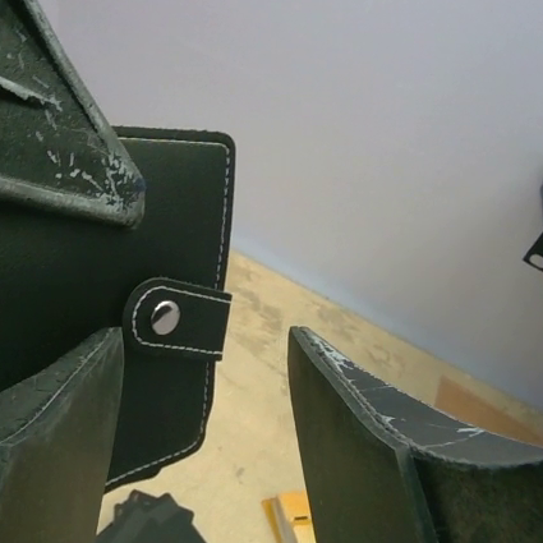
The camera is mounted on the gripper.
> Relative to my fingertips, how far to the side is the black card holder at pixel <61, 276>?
3.5 cm left
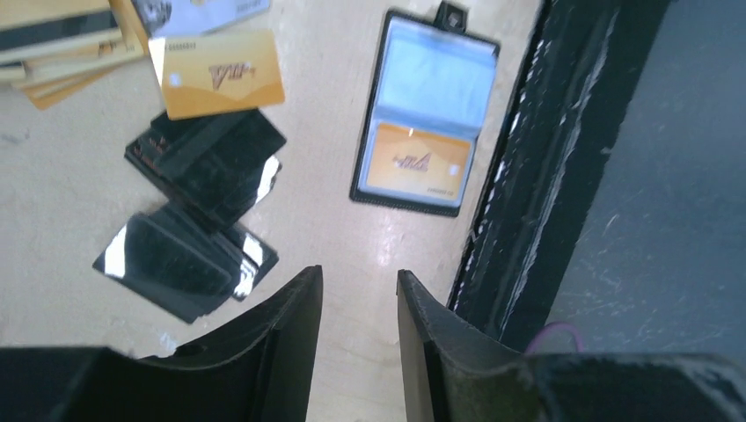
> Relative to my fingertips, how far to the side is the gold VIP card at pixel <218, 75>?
11.0 cm left
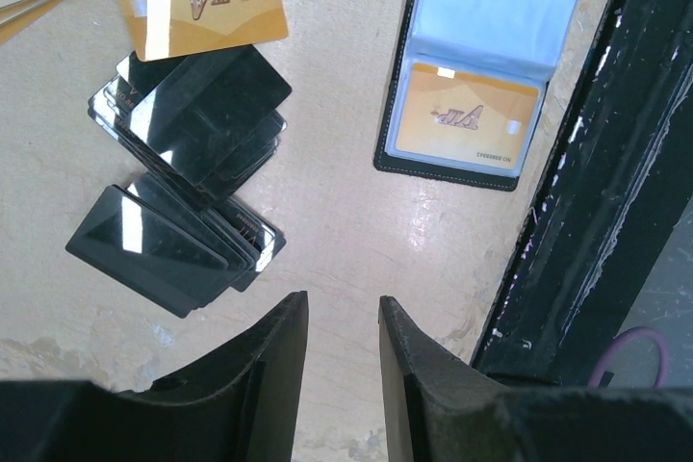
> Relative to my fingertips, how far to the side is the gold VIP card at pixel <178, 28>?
9.5 cm left
